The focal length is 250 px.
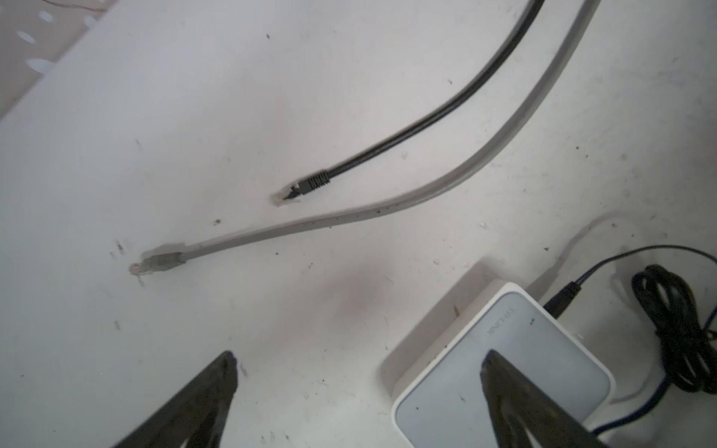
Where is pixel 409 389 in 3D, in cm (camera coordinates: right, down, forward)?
(3.1, 9.6, 15.1)

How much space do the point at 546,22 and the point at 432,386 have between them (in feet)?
0.79

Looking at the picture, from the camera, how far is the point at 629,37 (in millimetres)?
164

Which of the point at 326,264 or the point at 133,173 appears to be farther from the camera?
the point at 133,173

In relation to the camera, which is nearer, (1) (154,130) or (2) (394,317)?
(2) (394,317)

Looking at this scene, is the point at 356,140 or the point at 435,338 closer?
the point at 435,338

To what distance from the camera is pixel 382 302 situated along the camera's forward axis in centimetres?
17.5

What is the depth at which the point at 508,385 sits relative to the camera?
0.08 metres

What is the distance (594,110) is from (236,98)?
0.27 m

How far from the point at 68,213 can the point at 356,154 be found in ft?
0.93

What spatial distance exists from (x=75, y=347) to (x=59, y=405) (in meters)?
0.05

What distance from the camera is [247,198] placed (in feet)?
0.67

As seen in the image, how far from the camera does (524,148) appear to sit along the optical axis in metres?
0.17

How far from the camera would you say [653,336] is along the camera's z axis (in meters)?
0.14

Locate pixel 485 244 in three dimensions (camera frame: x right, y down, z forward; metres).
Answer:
(0.085, 0.016, 0.166)

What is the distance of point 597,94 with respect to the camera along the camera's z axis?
16.4 centimetres

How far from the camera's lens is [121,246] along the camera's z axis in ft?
0.73

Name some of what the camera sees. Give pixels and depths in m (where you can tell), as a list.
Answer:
- coiled black lead (679, 329)
- plug (155, 263): 0.200 m
- white switch (550, 361): 0.139 m
